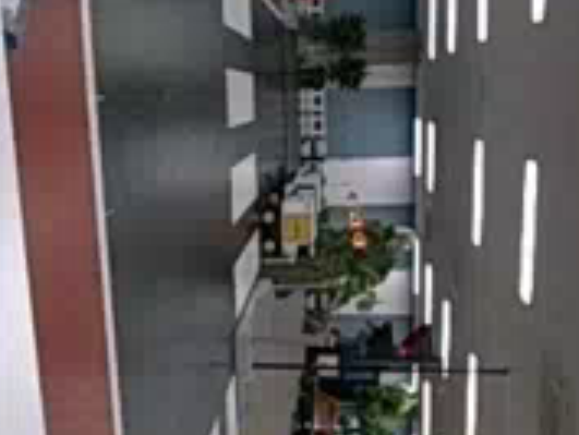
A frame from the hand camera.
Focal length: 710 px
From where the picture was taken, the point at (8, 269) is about 52.7cm away.
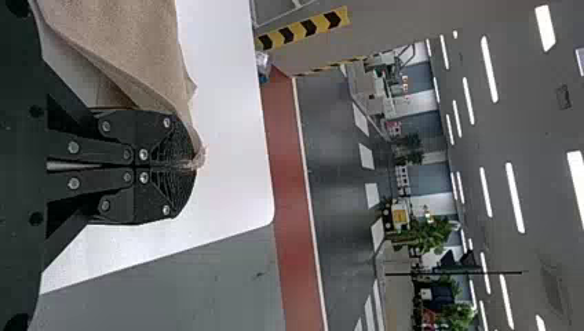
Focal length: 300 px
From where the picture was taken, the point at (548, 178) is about 394.1cm away.
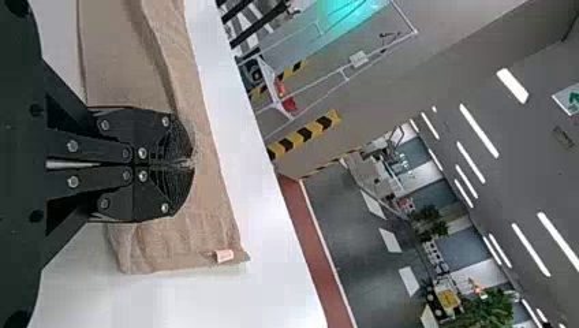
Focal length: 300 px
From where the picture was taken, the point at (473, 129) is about 624.8cm away.
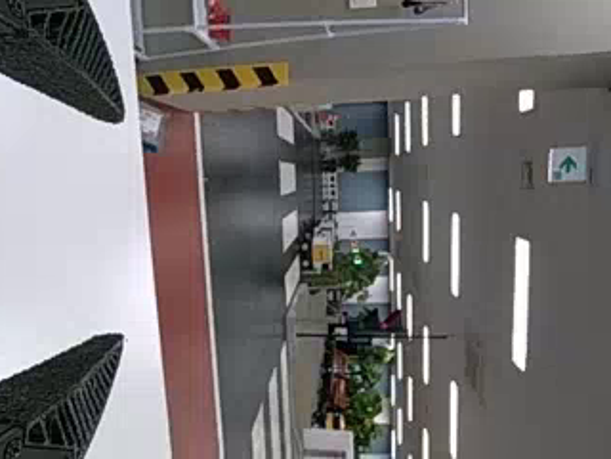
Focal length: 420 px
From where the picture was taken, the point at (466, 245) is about 593.0cm away.
